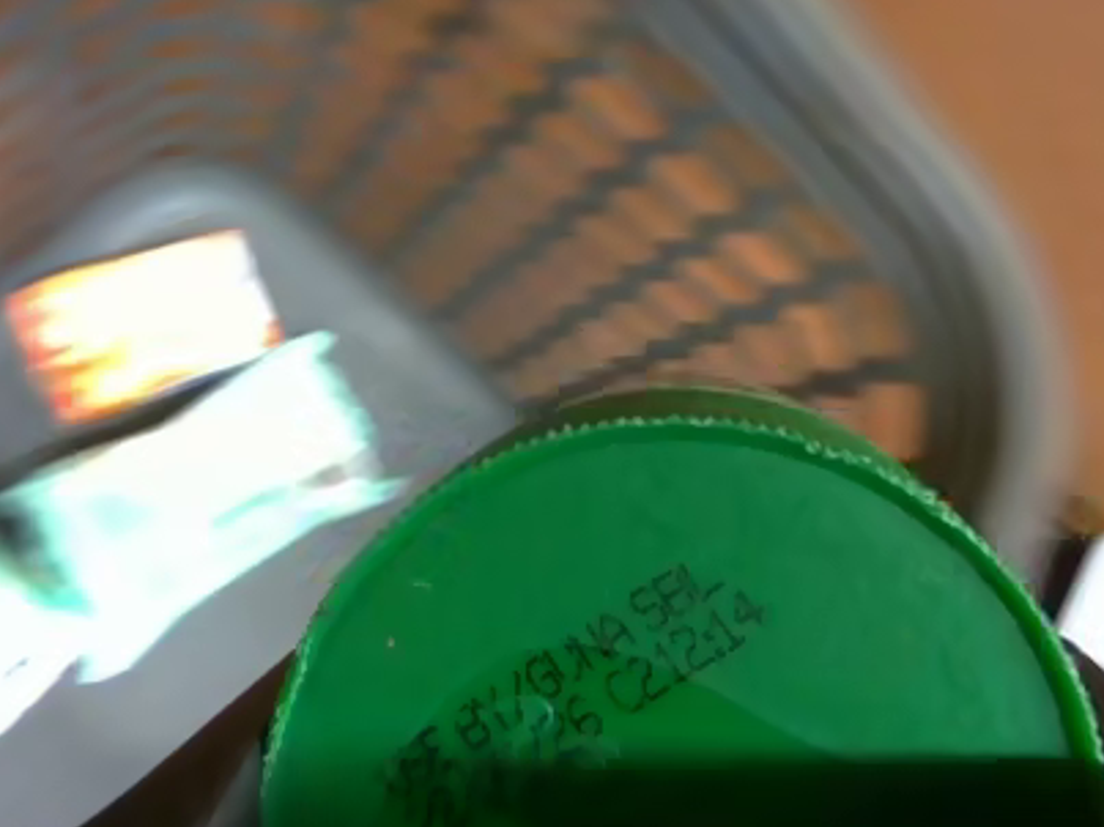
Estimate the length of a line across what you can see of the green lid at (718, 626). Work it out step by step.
Physical span ≈ 5.4 cm
Endpoints: (309, 629), (1046, 625)
Span in pixels = √((1046 − 309)² + (629 − 625)²) = 737 px
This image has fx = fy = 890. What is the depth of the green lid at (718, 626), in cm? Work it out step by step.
Depth = focal length × physical span / span in pixels = 890 × 5.4 / 737 = 6.5 cm
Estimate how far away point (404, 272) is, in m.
0.396
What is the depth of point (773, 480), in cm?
6.6
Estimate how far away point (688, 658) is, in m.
0.065
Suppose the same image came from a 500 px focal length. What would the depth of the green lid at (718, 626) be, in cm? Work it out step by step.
Depth = focal length × physical span / span in pixels = 500 × 5.4 / 737 = 3.7 cm
